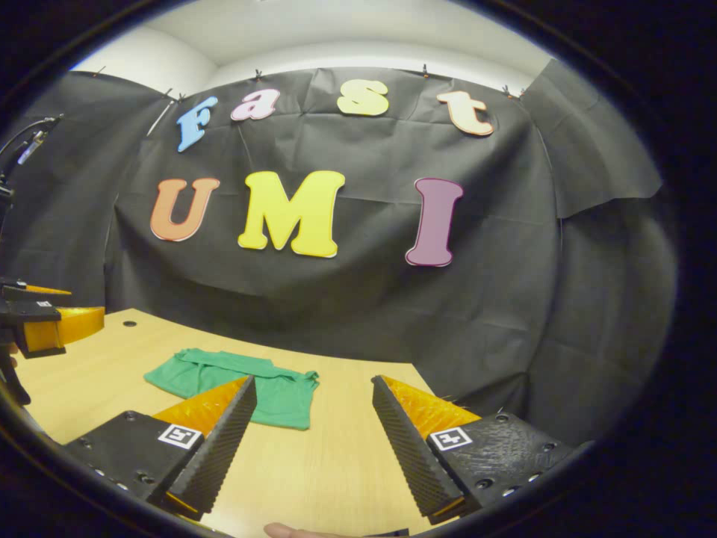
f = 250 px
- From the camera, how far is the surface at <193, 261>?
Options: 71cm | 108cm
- 71cm
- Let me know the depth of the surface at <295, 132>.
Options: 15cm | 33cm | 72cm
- 72cm
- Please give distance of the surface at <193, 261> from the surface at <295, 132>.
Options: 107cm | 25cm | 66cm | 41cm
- 66cm
